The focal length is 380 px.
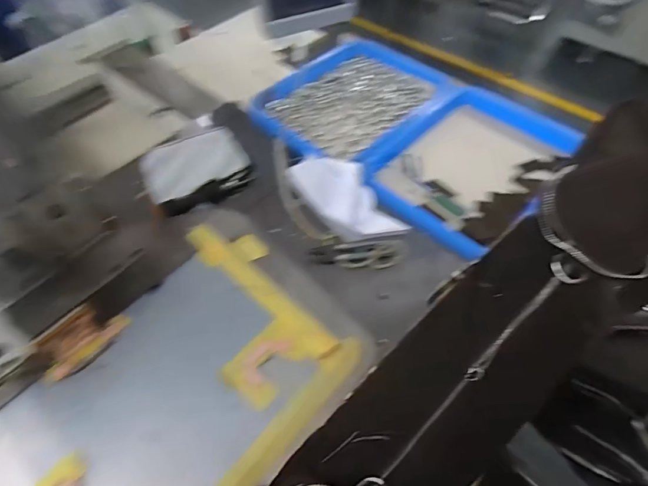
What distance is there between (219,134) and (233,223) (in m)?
0.148

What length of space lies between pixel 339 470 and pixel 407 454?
5.2cm

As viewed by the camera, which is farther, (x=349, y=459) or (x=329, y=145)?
(x=329, y=145)

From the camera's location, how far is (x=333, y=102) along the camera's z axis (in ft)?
2.073

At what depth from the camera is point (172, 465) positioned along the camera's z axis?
356mm

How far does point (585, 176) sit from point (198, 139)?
462mm

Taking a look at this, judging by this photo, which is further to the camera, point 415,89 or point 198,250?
point 415,89

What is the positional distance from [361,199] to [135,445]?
0.349 metres

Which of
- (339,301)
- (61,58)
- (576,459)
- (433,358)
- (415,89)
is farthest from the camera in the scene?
(61,58)

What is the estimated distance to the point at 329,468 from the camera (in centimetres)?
26.5

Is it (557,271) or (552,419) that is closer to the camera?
(557,271)

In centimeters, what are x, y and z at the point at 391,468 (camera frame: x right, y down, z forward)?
(4.8, 16.2, 27.3)

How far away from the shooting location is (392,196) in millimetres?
489

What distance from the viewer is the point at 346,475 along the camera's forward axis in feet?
0.874

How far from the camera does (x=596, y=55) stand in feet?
6.132

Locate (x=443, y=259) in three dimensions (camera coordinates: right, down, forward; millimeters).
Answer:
(139, 19, 443)

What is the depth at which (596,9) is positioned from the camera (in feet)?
6.539

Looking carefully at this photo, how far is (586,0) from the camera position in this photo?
1.999 m

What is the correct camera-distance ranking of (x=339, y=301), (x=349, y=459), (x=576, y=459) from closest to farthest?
(x=349, y=459) < (x=339, y=301) < (x=576, y=459)

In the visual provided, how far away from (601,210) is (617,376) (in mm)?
265

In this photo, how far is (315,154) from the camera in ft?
1.771

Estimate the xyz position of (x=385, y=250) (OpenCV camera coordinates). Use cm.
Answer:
(7.3, 0.9, 45.1)

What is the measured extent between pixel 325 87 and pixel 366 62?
0.307ft
